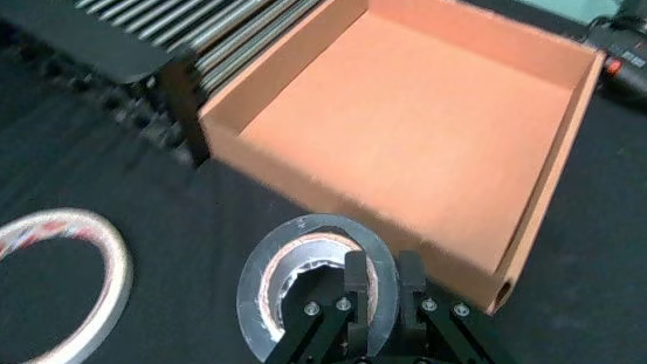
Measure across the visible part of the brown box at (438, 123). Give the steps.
True span ≈ 20.0 cm
Endpoints: (284, 36), (553, 188)
Span in the image = sqrt((553 - 284)^2 + (188 - 36)^2) = 309 px
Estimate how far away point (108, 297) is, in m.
0.228
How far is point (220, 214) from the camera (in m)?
0.274
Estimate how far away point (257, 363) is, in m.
0.220
